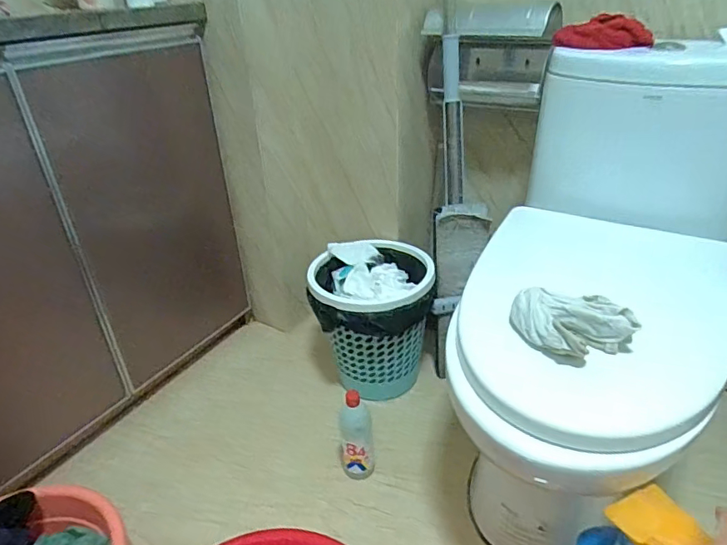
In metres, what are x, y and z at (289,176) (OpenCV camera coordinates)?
(-0.173, -0.223, 1.148)

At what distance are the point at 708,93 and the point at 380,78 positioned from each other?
55.4 centimetres

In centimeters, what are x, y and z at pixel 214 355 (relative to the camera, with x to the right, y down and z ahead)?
(-37.4, 21.0, 123.8)

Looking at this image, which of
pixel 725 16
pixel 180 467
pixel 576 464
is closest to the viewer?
pixel 576 464

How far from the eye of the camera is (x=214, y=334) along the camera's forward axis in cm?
127.6

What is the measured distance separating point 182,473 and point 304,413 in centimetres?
26.5

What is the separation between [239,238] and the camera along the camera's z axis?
1.211 m

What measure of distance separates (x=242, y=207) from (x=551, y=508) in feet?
2.883

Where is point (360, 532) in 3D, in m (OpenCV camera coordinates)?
(-0.005, 0.448, 0.852)

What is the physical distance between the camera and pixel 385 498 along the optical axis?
901mm

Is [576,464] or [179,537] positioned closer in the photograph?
[576,464]

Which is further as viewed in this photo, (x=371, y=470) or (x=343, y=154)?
(x=343, y=154)

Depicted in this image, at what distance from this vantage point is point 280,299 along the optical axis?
126.1 centimetres

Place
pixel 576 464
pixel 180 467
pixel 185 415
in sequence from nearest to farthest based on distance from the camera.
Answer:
pixel 576 464
pixel 180 467
pixel 185 415

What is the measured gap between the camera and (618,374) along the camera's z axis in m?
0.651

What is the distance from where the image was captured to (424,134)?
3.486 ft

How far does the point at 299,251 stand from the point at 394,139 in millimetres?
375

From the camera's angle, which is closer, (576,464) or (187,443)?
(576,464)

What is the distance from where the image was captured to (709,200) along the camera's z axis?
0.795 m

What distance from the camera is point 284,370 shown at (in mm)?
1170

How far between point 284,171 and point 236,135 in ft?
0.421

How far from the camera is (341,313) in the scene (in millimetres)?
963

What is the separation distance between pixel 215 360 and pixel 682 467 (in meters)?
1.025
